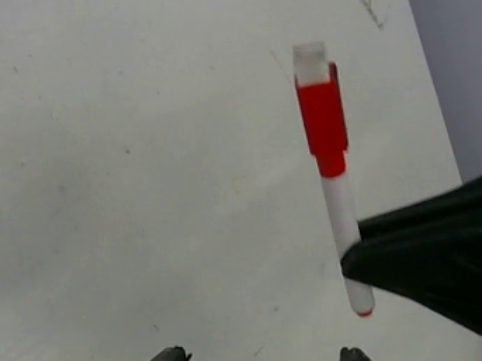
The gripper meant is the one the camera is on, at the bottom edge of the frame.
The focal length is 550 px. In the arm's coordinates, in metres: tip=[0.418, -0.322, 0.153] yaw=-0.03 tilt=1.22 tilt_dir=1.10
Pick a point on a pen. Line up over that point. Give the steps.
Pen: at (314, 73)
Where the gripper would land: (29, 351)
Offset right in the image ≈ 0.001 m
Offset up in the image ≈ 0.076 m
Image right, in the arm's axes = (cos(yaw), sin(yaw)) = (cos(-0.03), sin(-0.03)) = (1.000, -0.030)
Image up, in the arm's axes = (-sin(yaw), cos(yaw)) = (0.030, 1.000)
Move = offset right · image right + offset up · image up = 0.001 · (1.000, -0.030) + 0.076 · (0.030, 1.000) = (0.003, 0.076) m
Goal = tip + move = (0.418, -0.322) + (0.003, 0.076) = (0.421, -0.246) m
Distance to move = √(0.003² + 0.076²) = 0.076 m
Lined up to begin with (within 0.02 m)? 0.076 ≥ 0.02, so no
